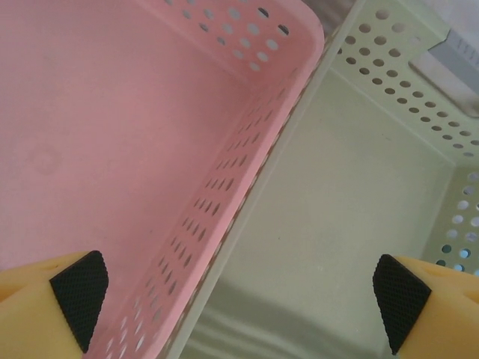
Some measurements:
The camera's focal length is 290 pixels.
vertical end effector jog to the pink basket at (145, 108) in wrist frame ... 0.014m up
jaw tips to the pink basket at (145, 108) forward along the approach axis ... 0.137m
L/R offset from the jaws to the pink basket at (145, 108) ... 0.070m left
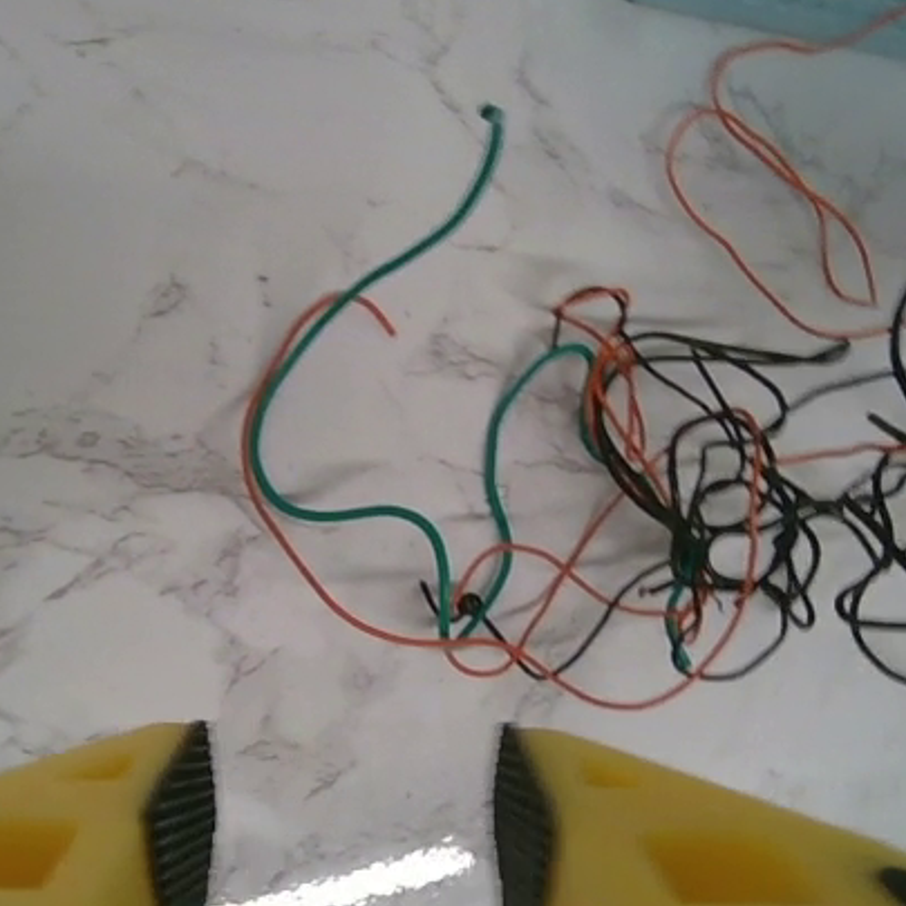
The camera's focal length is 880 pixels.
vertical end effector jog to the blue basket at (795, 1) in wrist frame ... 0.078m up
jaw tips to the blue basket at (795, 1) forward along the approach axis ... 0.303m
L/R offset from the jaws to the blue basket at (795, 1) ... 0.158m right
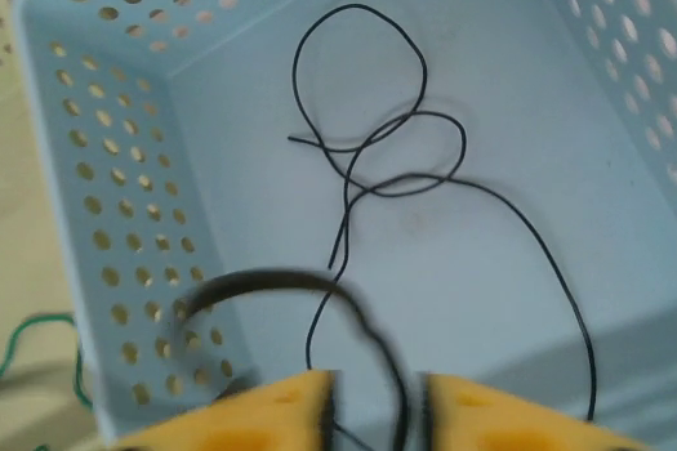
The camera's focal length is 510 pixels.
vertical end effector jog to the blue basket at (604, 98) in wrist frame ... 0.022m up
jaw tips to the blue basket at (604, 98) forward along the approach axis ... 0.129m
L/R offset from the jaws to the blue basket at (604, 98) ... 0.088m right
